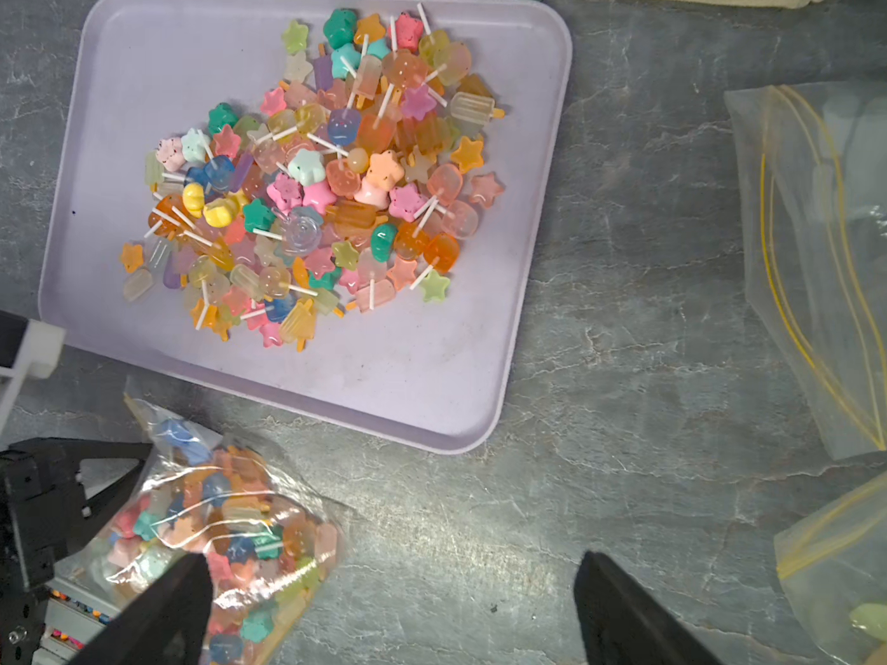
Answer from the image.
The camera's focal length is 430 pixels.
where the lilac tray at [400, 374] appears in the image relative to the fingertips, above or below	above
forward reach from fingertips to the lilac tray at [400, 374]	18.9 centimeters
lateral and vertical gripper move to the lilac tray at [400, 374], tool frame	0.7 centimeters to the right, 6.2 centimeters down
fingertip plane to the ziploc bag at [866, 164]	19.3 centimeters
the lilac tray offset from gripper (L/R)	0.7 centimeters to the right
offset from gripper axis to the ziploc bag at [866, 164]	26.5 centimeters to the right, 6.3 centimeters up
